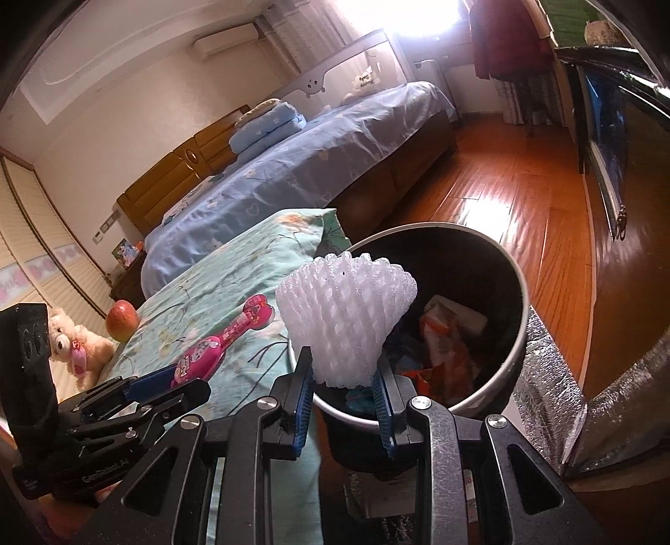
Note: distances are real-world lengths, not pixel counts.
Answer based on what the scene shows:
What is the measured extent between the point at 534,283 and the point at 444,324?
0.599m

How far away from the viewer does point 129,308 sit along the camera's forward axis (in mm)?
427

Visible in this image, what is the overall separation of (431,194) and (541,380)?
1072mm

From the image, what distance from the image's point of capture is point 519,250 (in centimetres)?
70.6

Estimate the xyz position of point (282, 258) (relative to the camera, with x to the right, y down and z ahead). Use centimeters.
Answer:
(-7.1, -3.7, 31.4)

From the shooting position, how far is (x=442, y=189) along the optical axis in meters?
1.153

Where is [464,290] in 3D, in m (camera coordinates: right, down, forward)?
(0.138, 0.003, 0.265)

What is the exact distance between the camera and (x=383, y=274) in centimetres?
10.4

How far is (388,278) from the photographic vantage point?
10.3cm

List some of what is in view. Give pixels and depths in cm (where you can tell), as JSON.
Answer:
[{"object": "white foam fruit net", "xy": [348, 309]}, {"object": "teddy bear", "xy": [73, 349]}, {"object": "open bin", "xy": [519, 336], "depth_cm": 13.0}, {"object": "apple", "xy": [122, 321], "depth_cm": 39.8}, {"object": "wooden floor", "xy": [515, 196], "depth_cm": 88.1}]

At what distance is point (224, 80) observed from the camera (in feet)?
6.646

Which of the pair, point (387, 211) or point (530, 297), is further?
point (387, 211)

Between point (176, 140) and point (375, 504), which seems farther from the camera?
point (176, 140)

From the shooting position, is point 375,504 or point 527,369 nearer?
point 375,504

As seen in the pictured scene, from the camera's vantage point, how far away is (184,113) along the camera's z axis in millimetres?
1896

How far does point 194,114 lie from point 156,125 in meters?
0.442

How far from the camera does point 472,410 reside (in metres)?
0.124

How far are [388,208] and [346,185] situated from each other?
294mm
